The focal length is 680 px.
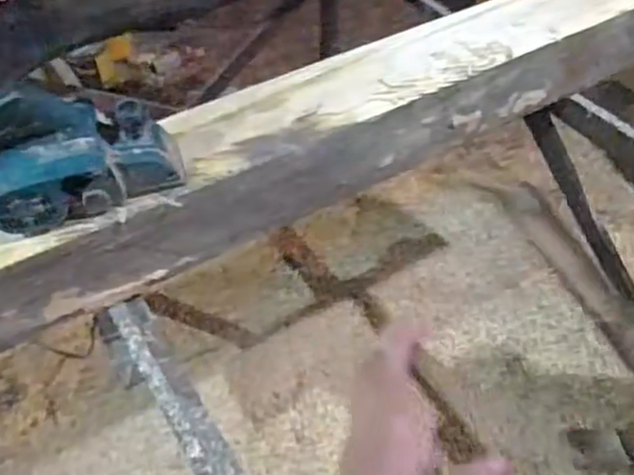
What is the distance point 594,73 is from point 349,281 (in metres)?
0.907

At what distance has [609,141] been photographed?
4.134 feet

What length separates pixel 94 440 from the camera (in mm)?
1682

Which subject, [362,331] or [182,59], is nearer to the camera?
[362,331]

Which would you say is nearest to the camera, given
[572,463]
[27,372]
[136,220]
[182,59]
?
[136,220]

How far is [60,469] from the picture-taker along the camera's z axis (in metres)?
1.641

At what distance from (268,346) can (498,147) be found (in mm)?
1141

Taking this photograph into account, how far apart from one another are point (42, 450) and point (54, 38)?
0.954 meters

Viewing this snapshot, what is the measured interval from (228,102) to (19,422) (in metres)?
1.103

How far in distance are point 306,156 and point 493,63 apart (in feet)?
1.213

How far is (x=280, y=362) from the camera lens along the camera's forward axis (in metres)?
1.749

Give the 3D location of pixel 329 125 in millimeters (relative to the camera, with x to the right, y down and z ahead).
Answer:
(19, -171, 1025)

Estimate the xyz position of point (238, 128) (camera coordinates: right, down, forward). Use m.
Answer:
(-0.113, -0.161, 0.996)

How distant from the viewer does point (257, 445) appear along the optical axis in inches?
66.35

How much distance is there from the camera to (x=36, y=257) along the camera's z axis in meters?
0.878

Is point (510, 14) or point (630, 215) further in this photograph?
point (630, 215)

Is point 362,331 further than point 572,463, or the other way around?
point 362,331

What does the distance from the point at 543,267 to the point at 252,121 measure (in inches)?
46.88

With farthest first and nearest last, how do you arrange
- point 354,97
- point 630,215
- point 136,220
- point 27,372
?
point 630,215
point 27,372
point 354,97
point 136,220

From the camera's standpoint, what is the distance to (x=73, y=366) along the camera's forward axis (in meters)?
1.786

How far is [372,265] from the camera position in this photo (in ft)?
6.157

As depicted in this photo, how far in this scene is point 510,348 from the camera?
71.24 inches

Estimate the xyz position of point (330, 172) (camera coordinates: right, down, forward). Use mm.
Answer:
(22, -102, 1045)
